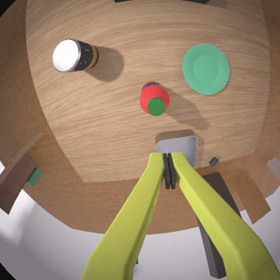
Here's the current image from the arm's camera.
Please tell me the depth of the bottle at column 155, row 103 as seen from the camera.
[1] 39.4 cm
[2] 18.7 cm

[2]

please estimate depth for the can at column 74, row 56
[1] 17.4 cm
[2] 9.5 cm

[1]

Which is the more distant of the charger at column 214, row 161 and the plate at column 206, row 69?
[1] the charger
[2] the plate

[1]

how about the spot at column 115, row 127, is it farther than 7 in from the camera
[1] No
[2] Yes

[2]

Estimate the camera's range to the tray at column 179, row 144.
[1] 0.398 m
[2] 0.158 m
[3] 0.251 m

[1]

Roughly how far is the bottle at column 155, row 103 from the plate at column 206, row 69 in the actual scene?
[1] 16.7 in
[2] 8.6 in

[2]

